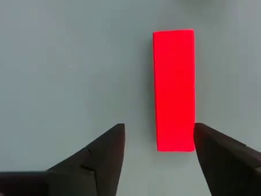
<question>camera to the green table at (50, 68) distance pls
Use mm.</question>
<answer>It's roughly 167 mm from the lens.</answer>
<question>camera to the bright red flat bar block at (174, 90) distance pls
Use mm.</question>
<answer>It's roughly 142 mm from the lens.</answer>
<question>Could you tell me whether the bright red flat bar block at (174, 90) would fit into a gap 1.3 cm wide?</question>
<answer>No</answer>
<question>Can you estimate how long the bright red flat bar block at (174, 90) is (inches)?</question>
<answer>Somewhere around 3.7 in.</answer>
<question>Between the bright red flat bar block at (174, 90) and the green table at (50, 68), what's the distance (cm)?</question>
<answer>Approximately 11.3 cm.</answer>
